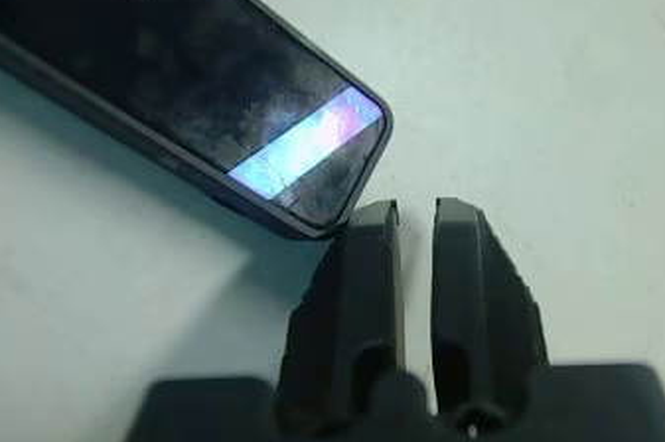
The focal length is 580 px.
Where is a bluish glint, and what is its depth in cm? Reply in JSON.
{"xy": [348, 113], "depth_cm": 9.5}
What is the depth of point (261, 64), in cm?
8.8
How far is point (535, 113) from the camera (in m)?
0.139
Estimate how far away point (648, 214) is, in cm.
16.0
